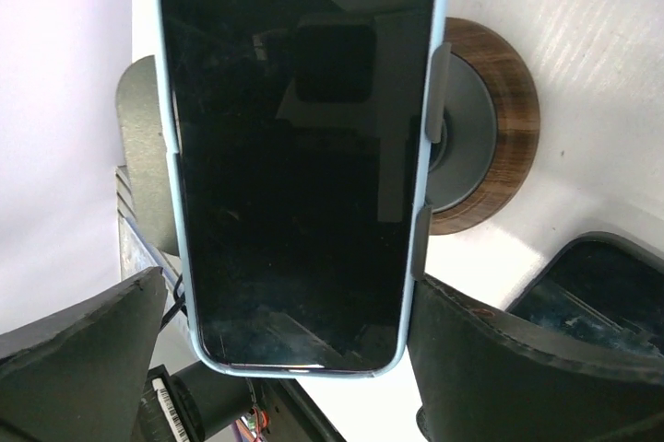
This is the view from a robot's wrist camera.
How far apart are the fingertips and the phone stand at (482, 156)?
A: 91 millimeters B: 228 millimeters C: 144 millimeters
A

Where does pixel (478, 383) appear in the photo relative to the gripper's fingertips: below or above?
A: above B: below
B

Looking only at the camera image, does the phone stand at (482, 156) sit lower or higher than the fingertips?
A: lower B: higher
B

